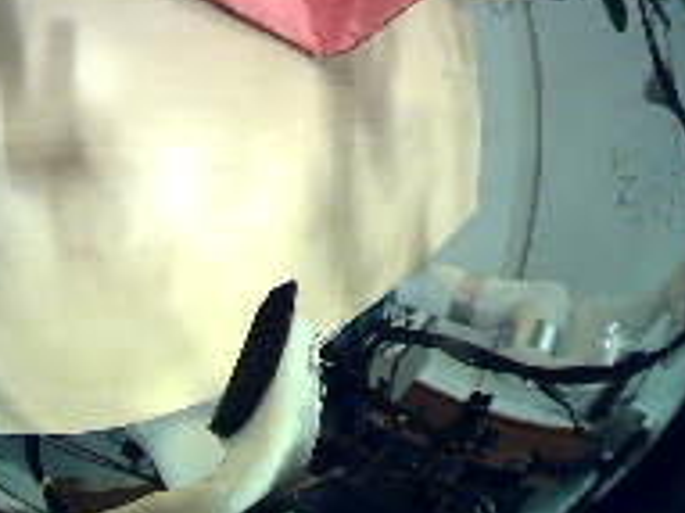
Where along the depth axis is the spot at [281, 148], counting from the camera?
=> Looks like 21.6 cm.
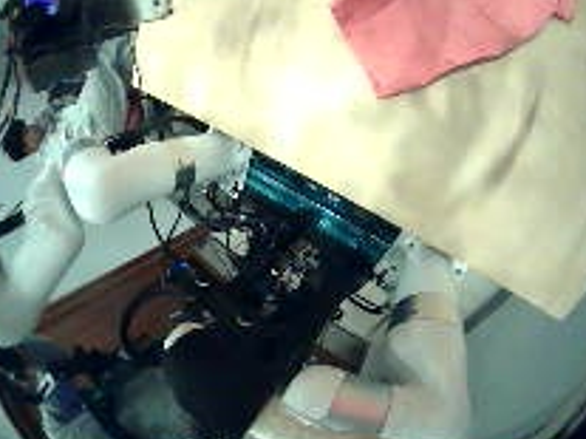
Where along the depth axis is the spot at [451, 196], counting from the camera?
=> Looks like 24.5 cm.
